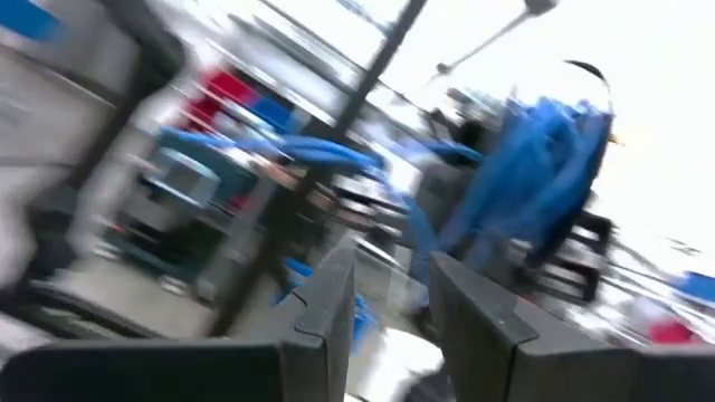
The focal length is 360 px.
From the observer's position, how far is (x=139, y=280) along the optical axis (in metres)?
2.076

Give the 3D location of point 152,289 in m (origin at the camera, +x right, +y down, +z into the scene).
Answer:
(-1.200, 0.504, 2.083)

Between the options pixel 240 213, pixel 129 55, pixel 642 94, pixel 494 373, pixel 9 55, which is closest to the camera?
pixel 494 373

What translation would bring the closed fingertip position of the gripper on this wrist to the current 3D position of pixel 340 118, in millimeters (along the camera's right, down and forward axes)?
(-36, -133, 383)

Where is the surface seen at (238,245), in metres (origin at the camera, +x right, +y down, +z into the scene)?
(-0.787, 0.275, 2.354)

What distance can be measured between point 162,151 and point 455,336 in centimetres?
231.9

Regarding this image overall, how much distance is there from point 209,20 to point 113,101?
4931mm

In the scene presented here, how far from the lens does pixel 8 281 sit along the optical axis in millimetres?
450

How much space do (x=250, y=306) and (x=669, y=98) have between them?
374.0cm

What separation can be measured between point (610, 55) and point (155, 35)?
3.385 m

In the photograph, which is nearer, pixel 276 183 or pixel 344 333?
pixel 344 333

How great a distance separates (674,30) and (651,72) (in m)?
0.392

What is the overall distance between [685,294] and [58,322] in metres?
3.595

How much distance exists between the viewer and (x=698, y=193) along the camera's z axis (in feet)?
11.628

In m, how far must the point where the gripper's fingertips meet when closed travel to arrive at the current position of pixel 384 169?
0.136

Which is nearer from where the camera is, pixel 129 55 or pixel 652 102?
pixel 129 55

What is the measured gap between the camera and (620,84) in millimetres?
2991

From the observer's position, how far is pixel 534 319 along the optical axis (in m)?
0.065

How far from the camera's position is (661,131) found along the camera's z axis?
10.567 feet

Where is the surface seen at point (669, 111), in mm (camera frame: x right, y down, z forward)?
(2610, -773, 3008)

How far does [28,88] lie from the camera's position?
415.7 centimetres

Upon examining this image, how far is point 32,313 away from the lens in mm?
459

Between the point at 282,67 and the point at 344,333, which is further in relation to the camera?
the point at 282,67

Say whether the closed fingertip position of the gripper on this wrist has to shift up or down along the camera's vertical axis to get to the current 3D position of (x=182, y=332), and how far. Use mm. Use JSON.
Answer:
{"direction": "down", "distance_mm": 655}

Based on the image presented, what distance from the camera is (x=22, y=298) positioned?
0.455 metres

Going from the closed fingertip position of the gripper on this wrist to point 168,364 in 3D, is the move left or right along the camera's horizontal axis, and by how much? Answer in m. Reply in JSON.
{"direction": "left", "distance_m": 0.029}

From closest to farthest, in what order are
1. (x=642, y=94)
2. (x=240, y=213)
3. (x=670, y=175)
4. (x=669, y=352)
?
(x=669, y=352)
(x=240, y=213)
(x=642, y=94)
(x=670, y=175)
